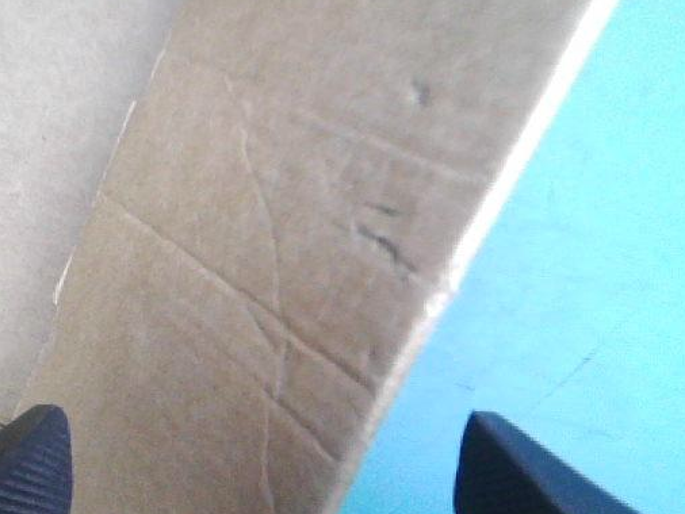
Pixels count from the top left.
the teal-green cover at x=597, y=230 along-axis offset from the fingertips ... 4 inches
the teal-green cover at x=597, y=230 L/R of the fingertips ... right
